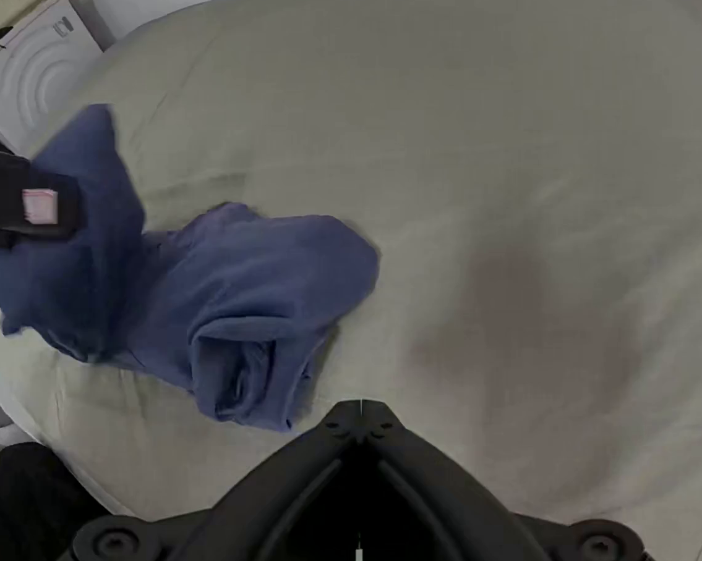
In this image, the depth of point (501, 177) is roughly 23.9 centimetres.
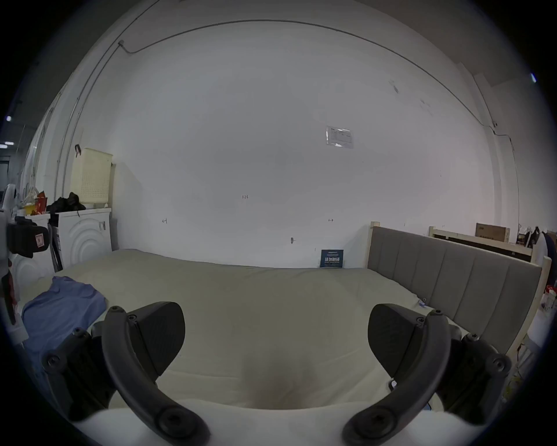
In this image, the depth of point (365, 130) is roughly 109.7 centimetres.
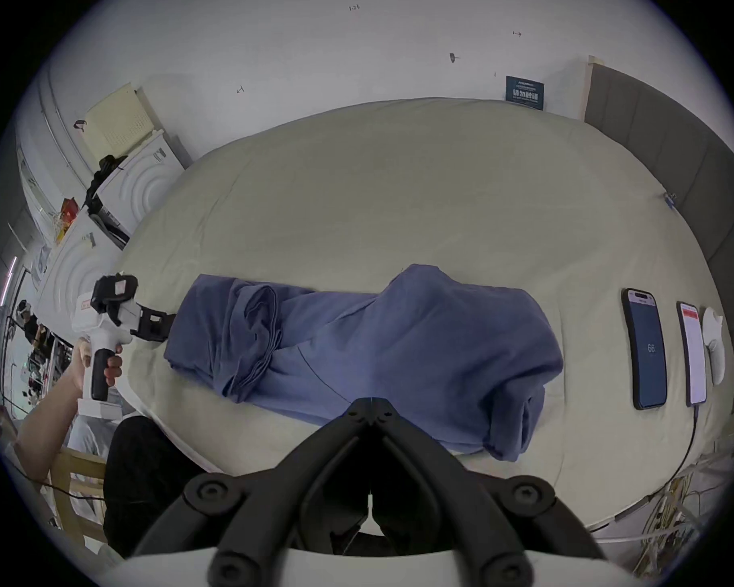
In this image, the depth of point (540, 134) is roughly 37.4 centimetres.
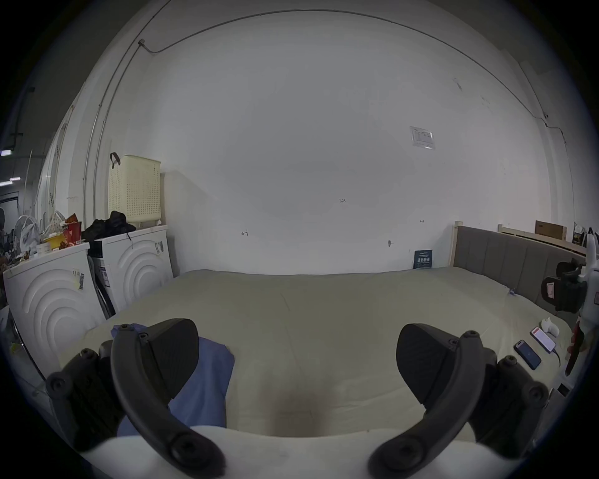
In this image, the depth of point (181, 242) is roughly 118.1 centimetres.
